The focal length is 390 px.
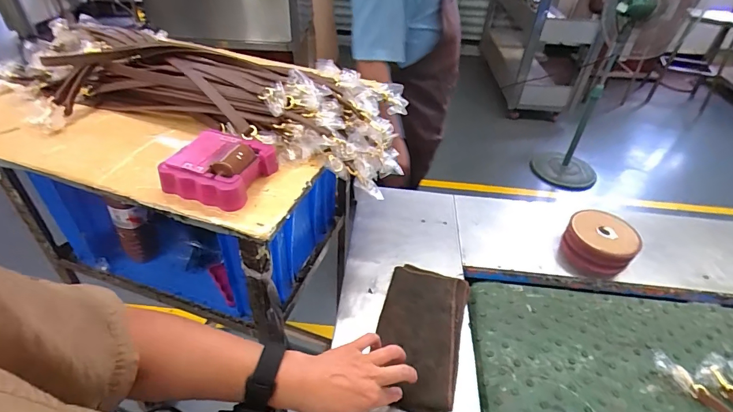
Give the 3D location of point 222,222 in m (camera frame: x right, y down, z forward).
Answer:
(-0.167, 0.019, 0.456)

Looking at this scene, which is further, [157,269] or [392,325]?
[157,269]

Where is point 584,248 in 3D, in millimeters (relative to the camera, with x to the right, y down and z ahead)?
(404, 79, 725)

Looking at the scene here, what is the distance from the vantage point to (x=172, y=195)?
0.48 metres

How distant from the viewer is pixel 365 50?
1.13 metres

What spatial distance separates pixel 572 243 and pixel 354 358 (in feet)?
1.61

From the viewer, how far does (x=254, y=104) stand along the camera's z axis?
581mm

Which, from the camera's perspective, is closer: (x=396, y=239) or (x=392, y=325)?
(x=392, y=325)

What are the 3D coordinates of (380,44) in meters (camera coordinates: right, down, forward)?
(0.039, -0.468, 1.135)

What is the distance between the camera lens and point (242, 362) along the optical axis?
0.41 meters

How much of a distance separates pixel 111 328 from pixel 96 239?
53.5cm

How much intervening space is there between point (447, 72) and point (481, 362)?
90.7 centimetres

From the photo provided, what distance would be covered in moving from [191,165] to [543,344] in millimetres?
575

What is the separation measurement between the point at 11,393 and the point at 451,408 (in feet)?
1.50

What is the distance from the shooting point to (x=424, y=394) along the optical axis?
1.696 ft

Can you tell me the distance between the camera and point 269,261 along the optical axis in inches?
22.57

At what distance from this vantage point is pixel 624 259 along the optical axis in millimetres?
699

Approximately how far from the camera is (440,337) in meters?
0.58

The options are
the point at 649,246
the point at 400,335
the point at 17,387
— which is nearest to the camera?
the point at 17,387

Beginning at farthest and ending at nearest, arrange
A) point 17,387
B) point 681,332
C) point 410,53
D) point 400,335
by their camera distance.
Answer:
point 410,53 → point 681,332 → point 400,335 → point 17,387

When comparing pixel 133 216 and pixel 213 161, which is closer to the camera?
pixel 213 161

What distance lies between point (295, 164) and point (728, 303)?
788mm

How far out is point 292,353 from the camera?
445 millimetres
